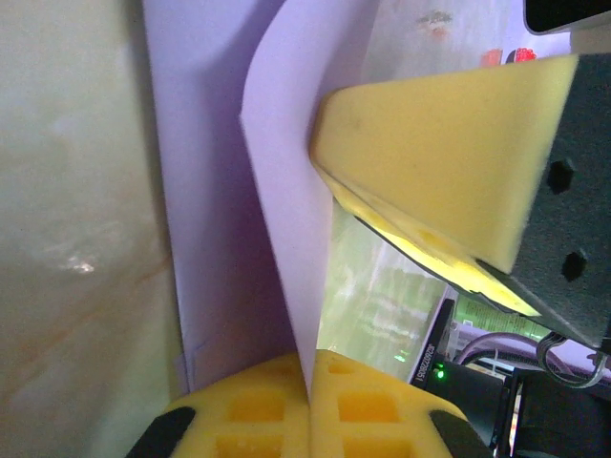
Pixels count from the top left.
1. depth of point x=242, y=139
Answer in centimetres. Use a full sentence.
From the viewpoint of this photo, point x=242, y=139 is 6 centimetres away.
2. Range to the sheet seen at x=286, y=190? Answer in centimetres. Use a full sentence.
The z-distance from the camera to the sheet seen at x=286, y=190 is 7 centimetres.
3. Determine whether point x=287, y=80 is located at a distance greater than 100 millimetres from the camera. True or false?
false
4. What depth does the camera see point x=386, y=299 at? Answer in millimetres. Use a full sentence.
Relative to the camera, point x=386, y=299 sits at a depth of 183 millimetres.
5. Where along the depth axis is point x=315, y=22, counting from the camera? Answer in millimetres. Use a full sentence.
Point x=315, y=22 has a depth from the camera of 63 millimetres.
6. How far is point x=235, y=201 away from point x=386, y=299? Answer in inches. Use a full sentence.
The distance from point x=235, y=201 to point x=386, y=299 is 5 inches.
